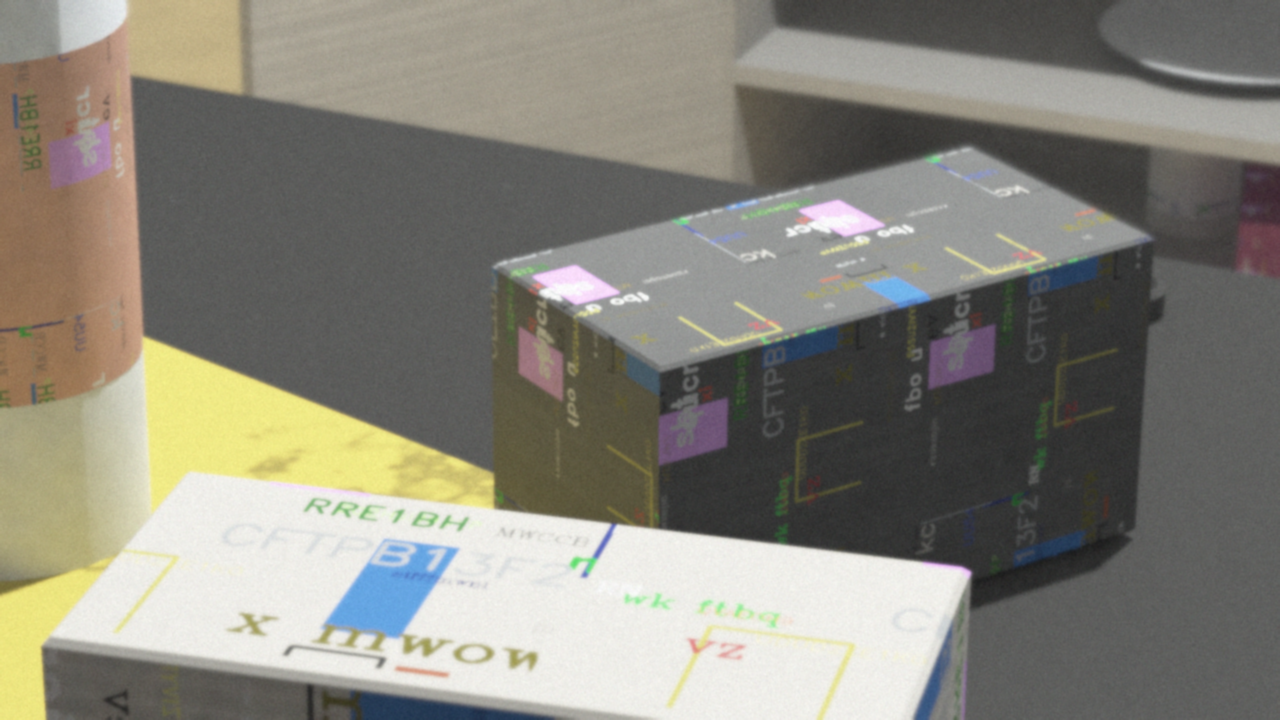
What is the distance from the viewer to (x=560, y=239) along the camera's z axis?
0.99 meters

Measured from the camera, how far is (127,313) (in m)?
0.81

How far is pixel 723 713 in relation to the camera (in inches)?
14.42

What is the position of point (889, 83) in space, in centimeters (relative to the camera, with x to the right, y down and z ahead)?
(15.9, -17.6, 246.9)

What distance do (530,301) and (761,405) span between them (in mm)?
54

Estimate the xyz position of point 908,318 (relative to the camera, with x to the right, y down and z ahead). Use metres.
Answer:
(0.054, -0.008, 0.782)

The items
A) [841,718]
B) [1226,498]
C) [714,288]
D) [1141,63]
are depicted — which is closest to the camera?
[841,718]

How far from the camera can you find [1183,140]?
239.9 cm

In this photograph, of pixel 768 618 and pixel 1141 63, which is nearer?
pixel 768 618

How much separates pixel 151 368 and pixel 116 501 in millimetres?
96

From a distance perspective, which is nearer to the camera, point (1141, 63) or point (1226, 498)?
point (1226, 498)

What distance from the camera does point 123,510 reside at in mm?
828

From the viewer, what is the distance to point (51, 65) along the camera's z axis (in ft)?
2.55

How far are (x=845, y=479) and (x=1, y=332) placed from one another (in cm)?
17.5

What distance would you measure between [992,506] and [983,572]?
0.01 metres

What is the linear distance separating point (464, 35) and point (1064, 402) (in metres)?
1.58

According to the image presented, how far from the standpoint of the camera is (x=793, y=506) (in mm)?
783

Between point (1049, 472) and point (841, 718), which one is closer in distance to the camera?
point (841, 718)

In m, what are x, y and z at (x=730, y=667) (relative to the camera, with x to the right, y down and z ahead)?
(0.009, 0.030, 0.375)

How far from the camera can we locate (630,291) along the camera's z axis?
78.5cm

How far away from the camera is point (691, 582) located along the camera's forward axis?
0.39m

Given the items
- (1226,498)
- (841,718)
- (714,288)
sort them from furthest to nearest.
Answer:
(1226,498) → (714,288) → (841,718)

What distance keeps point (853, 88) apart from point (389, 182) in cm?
146.4
